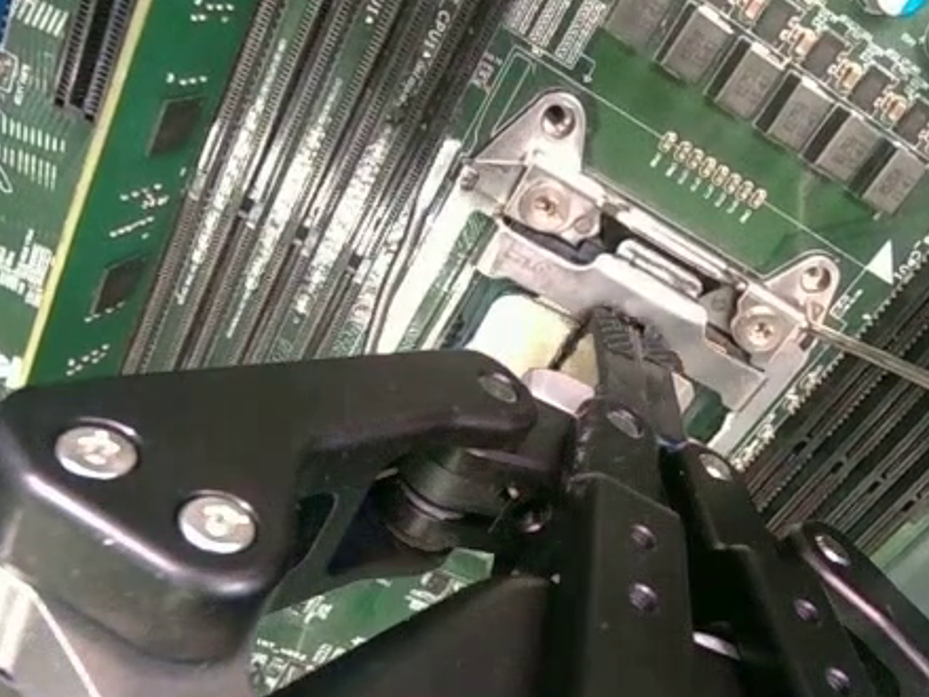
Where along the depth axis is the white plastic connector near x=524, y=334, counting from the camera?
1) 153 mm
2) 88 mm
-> 1)
